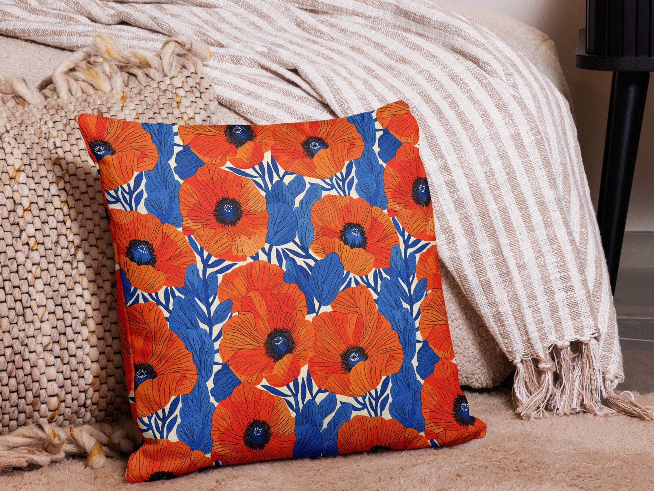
From the image, estimate how long the table leg located at (619, 161) really is. (Unit: m)

0.33 m.

Width of the table leg located at (619, 161) please. (Unit: m)

0.05 m.

